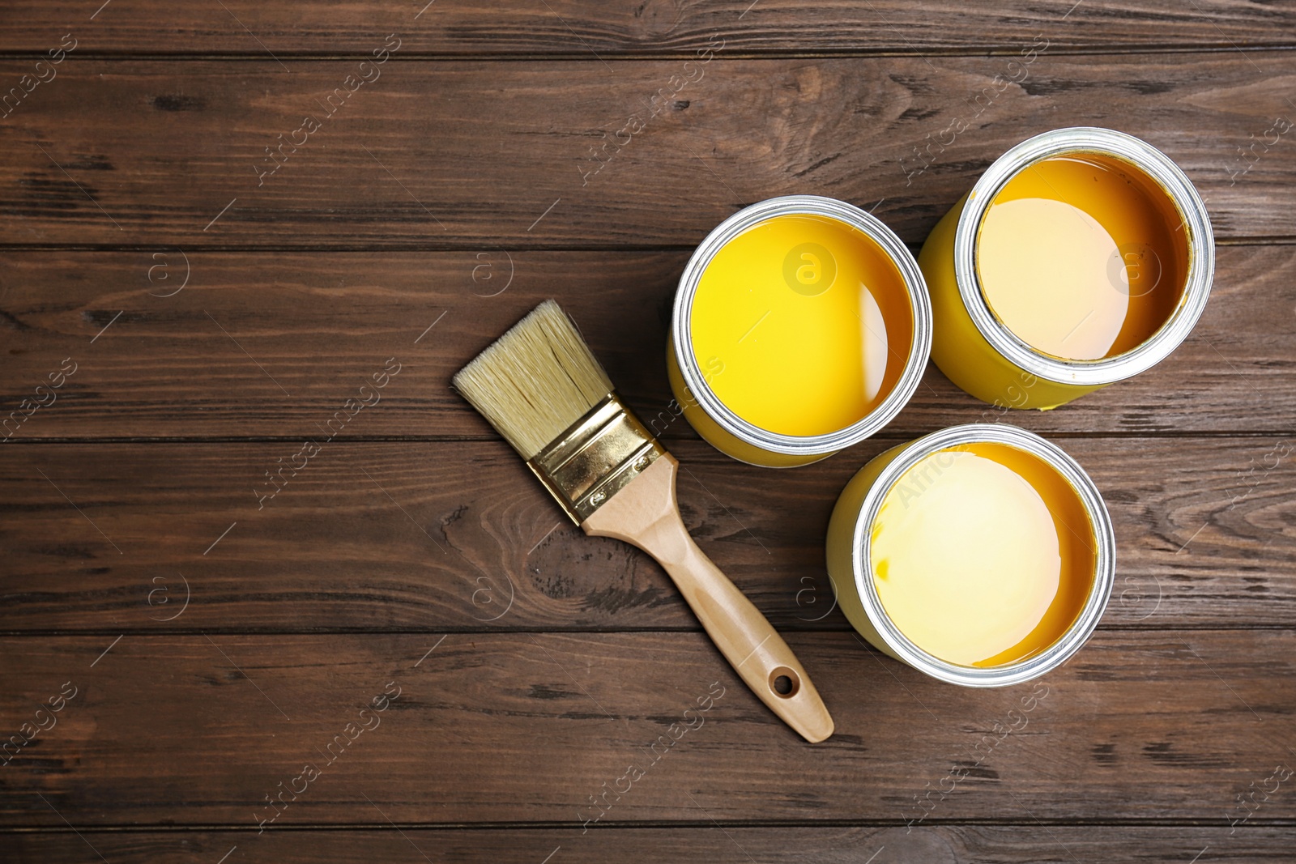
true length of the paint brush (cm)	22.3
measured distance the open paint can at (x=1066, y=270) to the metal can rim at (x=910, y=289) (cm)	7.4
the paint brush aperture needed (cm)	4.9
